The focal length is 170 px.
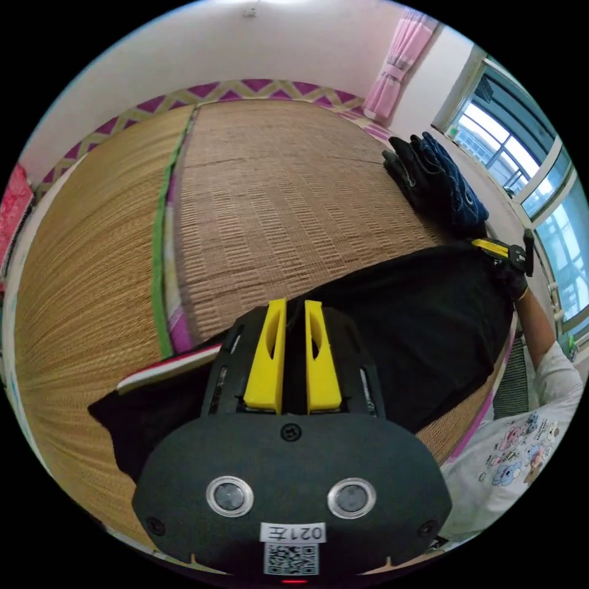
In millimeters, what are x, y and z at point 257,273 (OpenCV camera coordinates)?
(-53, -33, 225)

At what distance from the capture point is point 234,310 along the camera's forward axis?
202 mm

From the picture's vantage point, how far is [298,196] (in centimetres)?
29.9

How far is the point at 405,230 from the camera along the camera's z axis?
32.9 cm

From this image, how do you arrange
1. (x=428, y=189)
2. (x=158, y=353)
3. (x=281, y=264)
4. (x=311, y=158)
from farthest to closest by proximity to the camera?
(x=311, y=158)
(x=428, y=189)
(x=281, y=264)
(x=158, y=353)

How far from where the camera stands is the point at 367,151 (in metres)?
0.499

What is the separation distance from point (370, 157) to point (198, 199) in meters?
0.597

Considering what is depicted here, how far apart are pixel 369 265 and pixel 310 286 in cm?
11.3

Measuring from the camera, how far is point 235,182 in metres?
0.287

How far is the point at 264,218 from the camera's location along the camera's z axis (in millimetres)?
263

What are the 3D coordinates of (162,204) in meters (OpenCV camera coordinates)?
(-0.246, -0.172, 0.230)

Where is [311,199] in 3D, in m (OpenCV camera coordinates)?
(0.027, -0.194, 0.303)

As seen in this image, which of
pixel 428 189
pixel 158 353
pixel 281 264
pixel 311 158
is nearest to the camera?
pixel 158 353

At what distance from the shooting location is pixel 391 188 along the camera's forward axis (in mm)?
401

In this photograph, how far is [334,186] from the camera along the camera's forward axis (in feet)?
1.104

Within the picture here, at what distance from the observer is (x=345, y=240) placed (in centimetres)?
27.8

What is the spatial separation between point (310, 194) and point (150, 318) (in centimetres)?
34.3

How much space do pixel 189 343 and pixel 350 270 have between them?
24.3 centimetres

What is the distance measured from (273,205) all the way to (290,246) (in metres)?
0.097

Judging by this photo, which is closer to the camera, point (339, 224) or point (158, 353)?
point (158, 353)

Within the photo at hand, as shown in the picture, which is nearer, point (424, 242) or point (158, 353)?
point (158, 353)

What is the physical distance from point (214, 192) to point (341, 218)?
24.4 cm
